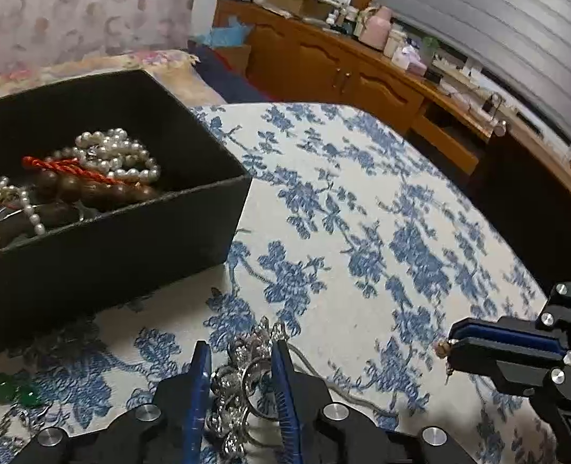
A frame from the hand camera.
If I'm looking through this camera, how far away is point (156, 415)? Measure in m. Close to 0.067 m.
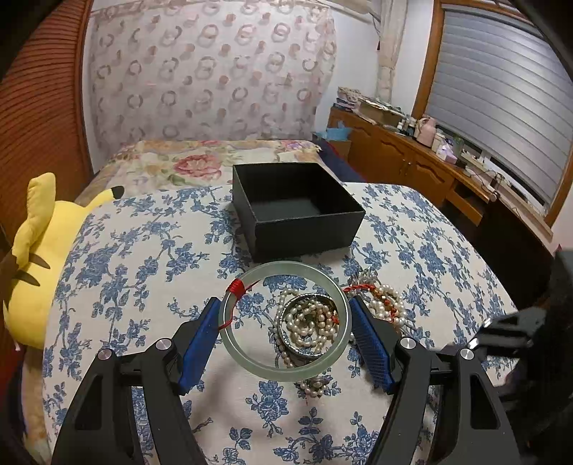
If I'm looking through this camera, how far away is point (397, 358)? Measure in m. Close to 0.068 m.
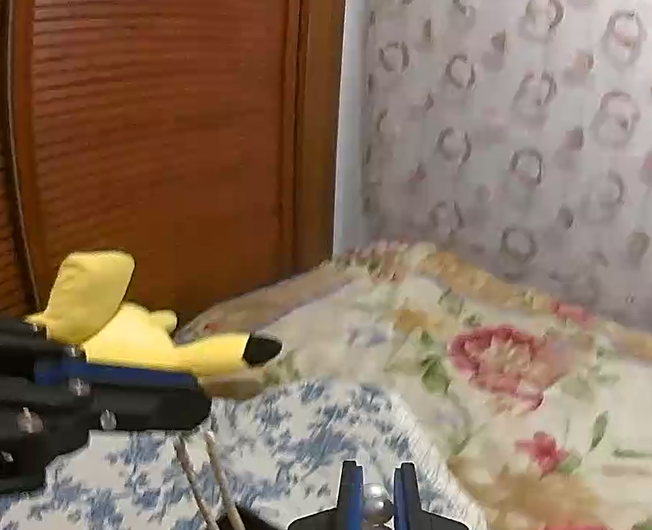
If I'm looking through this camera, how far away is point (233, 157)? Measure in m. Close to 1.141 m.
